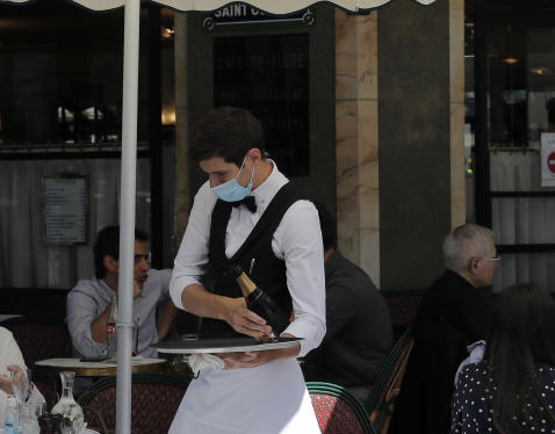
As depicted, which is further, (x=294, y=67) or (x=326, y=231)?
(x=294, y=67)

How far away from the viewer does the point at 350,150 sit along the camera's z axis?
8.18 metres

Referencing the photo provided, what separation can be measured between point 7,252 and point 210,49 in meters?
2.38

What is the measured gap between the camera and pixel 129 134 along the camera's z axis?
3.98 metres

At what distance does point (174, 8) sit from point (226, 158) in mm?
1354

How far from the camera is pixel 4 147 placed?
9.52 m

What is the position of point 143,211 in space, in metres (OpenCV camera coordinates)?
(-0.95, -0.04, 8.95)

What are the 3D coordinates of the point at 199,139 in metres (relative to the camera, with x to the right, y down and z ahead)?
(-0.26, -0.25, 4.15)

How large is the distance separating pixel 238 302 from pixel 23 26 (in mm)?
5863

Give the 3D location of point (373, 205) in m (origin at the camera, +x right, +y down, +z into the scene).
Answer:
(0.61, -0.07, 8.16)

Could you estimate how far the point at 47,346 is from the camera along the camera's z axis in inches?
297

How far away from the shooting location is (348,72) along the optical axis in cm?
818

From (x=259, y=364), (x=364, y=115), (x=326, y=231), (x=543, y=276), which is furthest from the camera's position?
(x=543, y=276)

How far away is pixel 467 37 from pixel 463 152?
0.85m

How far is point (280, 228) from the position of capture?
411 cm

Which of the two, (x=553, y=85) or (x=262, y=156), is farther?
(x=553, y=85)

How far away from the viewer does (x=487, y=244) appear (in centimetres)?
647

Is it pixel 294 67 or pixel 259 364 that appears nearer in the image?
pixel 259 364

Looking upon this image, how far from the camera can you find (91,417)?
199 inches

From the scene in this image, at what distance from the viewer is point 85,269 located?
372 inches

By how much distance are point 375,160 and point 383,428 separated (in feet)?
8.46

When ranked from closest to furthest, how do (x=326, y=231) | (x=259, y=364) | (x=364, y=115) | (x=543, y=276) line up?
(x=259, y=364), (x=326, y=231), (x=364, y=115), (x=543, y=276)

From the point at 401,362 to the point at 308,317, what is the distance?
216 centimetres
